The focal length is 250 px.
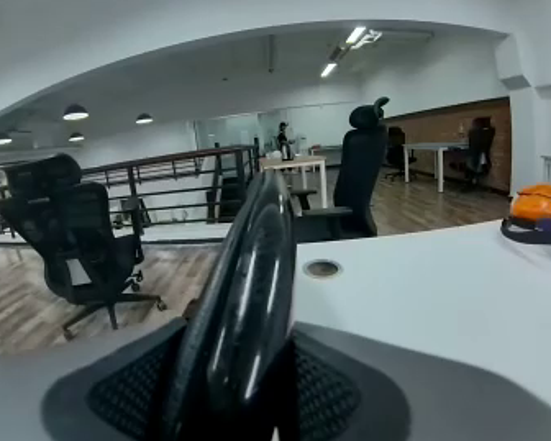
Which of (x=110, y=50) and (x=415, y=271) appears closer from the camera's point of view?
(x=415, y=271)

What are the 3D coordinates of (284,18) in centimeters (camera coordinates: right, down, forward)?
(17.3, -198.0, 205.7)

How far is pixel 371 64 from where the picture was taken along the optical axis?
4.615m

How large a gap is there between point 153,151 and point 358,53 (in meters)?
4.761

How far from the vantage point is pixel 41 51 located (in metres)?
1.906

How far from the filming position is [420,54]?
12.866ft

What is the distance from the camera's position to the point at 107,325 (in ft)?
4.285

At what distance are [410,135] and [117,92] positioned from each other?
243.57 inches

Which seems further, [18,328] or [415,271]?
[18,328]

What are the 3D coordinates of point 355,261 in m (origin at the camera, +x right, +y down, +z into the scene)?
(0.143, 0.073, 0.450)

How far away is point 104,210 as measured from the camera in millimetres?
936

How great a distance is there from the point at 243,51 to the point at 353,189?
4.311 m

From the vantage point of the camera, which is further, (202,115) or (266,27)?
(202,115)

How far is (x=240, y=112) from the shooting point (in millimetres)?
4757

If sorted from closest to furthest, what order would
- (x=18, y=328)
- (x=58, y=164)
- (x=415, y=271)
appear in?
(x=415, y=271) < (x=58, y=164) < (x=18, y=328)

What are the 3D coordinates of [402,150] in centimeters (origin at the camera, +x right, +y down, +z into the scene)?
(267.9, -141.1, 496.6)

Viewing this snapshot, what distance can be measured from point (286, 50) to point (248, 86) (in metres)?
1.057

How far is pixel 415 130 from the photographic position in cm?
473.5

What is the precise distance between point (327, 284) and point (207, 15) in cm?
281.0

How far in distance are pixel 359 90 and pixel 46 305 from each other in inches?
234.49

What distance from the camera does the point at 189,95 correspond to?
4449mm

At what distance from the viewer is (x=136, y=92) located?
163.09 inches

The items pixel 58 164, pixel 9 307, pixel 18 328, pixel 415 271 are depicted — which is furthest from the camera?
pixel 9 307
